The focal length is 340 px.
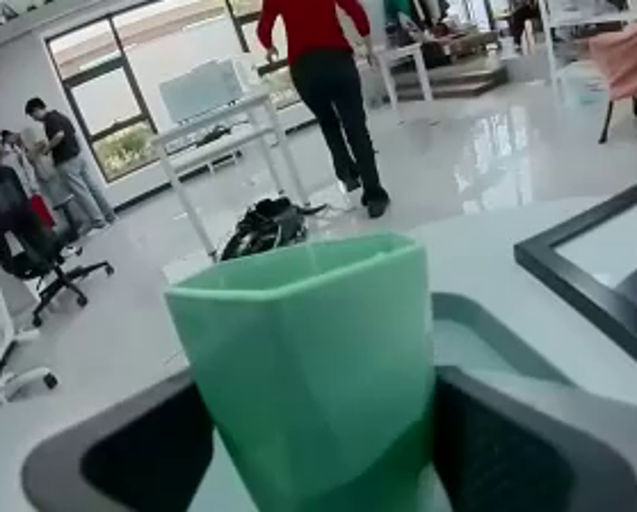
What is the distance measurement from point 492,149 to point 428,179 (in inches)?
19.97

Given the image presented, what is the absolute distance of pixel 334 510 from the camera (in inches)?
2.93

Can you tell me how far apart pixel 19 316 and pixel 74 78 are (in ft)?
10.114

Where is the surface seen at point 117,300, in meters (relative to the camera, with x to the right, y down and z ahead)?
(-1.297, 0.321, 2.072)

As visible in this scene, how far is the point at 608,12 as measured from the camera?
1819mm

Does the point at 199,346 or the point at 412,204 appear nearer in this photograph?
the point at 199,346

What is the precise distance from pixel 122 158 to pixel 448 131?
13.337 feet

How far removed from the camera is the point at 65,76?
3403 millimetres

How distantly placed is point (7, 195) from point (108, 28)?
323.1 cm

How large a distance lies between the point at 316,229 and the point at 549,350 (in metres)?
1.778

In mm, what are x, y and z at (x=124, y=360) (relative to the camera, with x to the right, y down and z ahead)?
(-926, 525, 1537)

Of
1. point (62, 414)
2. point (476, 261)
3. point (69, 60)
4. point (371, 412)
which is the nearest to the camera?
point (371, 412)

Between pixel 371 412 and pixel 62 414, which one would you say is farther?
pixel 62 414

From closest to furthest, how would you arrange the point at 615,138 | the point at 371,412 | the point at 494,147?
the point at 371,412 → the point at 615,138 → the point at 494,147

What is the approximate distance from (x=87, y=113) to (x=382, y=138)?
12.359 feet

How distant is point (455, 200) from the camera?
5.493 ft

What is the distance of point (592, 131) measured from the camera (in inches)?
66.56

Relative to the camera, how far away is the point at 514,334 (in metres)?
0.154

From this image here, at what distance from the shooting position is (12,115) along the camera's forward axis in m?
3.159

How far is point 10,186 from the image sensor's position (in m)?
1.593

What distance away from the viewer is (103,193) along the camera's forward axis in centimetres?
374.3

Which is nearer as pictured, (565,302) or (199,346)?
(199,346)

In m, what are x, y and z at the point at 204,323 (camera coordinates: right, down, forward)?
(-0.023, 0.014, 0.068)
